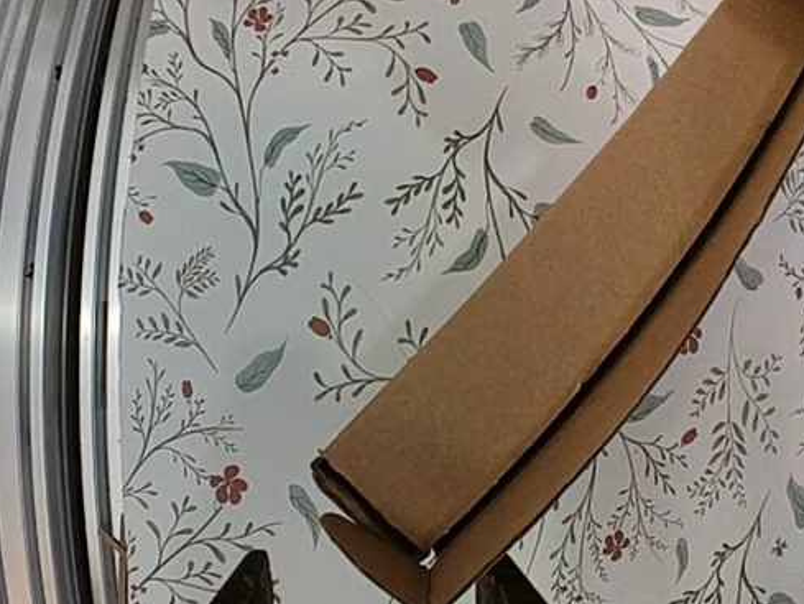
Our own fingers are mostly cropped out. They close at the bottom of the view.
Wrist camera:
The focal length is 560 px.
Please check if the fingers are aligned to the box at pixel (448, 468) within 0.3 inches.
Answer: No
The box at pixel (448, 468): how far in front of the fingers, along the direction the hand points, in inches?
Answer: 0.6
